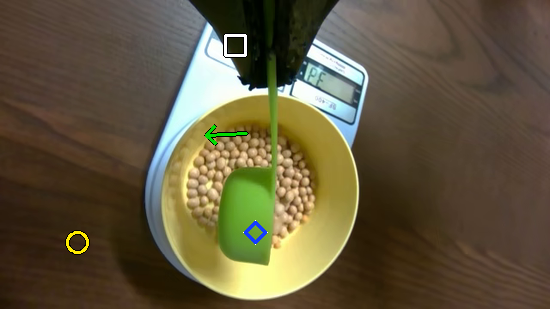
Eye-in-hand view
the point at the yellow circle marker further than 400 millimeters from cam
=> No.
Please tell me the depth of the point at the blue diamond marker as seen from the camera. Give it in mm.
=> The point at the blue diamond marker sits about 122 millimeters away.
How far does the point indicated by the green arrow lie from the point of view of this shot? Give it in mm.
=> It's roughly 177 millimeters from the lens.
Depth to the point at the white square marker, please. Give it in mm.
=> That's 66 millimeters.
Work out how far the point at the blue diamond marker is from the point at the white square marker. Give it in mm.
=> roughly 82 millimeters
